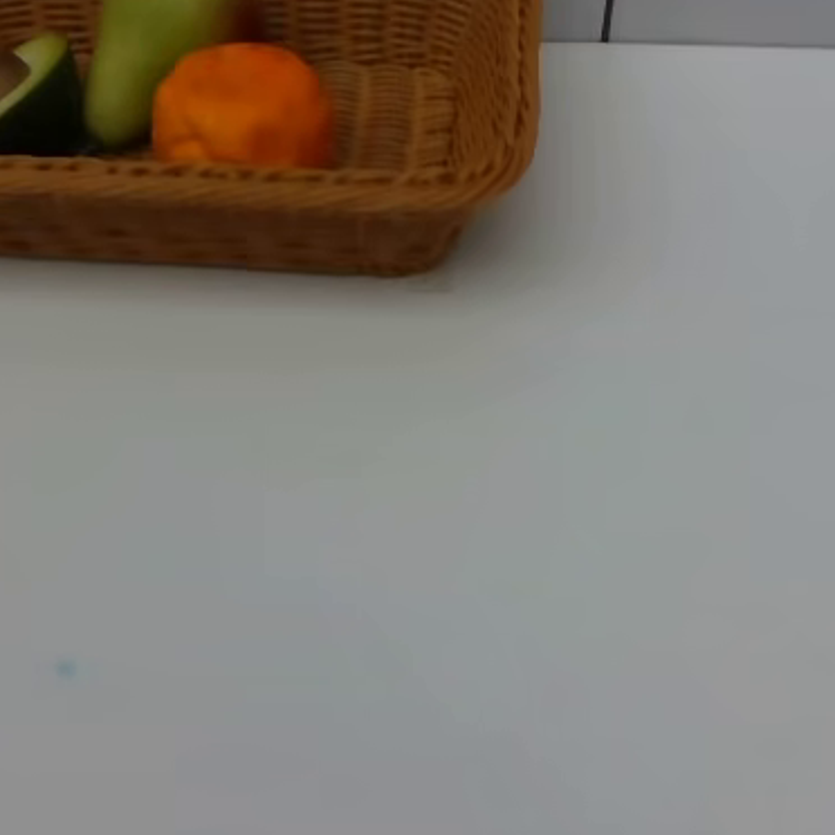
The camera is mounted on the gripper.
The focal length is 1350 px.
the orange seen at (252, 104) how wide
7.2 centimeters
